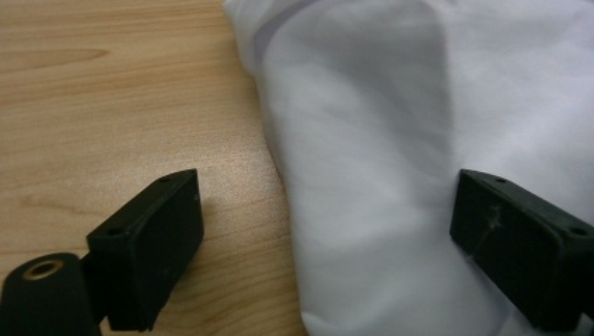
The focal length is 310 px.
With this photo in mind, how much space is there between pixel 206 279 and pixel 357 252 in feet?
0.157

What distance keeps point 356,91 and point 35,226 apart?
112 millimetres

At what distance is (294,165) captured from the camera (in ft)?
0.314

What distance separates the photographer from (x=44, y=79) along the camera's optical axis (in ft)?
0.374

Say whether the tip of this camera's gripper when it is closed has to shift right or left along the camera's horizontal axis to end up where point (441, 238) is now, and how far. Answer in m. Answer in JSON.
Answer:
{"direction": "right", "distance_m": 0.036}

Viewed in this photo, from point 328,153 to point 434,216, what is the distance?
0.129 feet

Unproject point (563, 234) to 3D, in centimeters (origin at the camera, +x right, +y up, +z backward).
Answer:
(5.3, -1.3, -6.0)

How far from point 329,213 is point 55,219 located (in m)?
0.088

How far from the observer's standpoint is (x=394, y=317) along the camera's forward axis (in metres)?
0.085

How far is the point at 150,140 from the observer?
10.9cm

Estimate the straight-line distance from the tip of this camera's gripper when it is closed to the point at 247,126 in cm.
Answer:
3.7

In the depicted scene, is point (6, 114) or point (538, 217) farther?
point (6, 114)

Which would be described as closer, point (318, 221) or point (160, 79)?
point (318, 221)

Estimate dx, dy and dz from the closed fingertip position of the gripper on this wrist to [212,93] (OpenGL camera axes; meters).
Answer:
(-0.043, 0.037, -0.004)

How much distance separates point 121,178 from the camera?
104 millimetres

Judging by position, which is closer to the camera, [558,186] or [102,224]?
[102,224]

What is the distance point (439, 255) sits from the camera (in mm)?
93

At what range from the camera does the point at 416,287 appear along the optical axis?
89 mm

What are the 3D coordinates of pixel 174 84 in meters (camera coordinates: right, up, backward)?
(-0.048, 0.033, -0.118)

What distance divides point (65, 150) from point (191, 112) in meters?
0.045

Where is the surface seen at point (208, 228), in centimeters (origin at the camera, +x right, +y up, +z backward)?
(-3.0, -2.0, -10.0)

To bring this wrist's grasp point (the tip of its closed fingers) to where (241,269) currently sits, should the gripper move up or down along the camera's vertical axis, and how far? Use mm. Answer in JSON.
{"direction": "down", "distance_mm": 25}

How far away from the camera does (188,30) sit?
0.127 meters

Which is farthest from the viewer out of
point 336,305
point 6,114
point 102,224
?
point 6,114

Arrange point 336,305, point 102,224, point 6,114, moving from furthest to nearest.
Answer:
1. point 6,114
2. point 336,305
3. point 102,224

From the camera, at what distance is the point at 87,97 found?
0.113 metres

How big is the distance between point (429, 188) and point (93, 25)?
0.145 m
